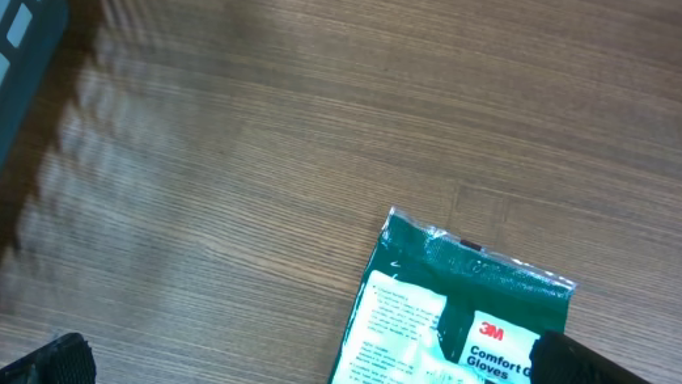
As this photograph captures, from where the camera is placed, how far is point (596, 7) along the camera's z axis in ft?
1.21

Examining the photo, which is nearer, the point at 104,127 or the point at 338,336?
the point at 338,336

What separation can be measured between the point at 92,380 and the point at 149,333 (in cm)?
19.2

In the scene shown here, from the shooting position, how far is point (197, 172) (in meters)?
0.30

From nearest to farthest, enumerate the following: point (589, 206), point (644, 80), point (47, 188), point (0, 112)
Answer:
1. point (0, 112)
2. point (47, 188)
3. point (589, 206)
4. point (644, 80)

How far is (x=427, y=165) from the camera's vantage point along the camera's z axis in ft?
1.04

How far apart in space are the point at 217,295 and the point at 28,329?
0.12m

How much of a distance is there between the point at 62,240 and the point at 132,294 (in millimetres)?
62

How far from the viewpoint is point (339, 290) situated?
0.935 feet

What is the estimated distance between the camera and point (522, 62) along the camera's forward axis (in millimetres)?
348

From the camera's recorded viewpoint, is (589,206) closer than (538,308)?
No

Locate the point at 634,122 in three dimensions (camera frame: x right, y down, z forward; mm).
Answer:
(226, -53, 342)

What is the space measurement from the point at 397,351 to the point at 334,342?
4.1 centimetres

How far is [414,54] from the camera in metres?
0.34

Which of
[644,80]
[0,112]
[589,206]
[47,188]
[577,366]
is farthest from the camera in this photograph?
[644,80]

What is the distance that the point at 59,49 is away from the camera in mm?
314

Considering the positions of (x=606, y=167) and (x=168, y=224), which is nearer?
(x=168, y=224)

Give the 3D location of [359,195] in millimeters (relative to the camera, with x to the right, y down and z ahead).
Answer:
(12, 3, 304)

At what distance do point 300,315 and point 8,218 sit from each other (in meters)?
0.21

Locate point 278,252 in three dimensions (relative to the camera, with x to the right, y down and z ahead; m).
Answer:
(-0.043, 0.041, 0.288)

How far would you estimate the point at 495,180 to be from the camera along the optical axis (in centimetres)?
31.7

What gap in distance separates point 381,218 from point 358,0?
180 millimetres

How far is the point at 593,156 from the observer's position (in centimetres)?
33.0
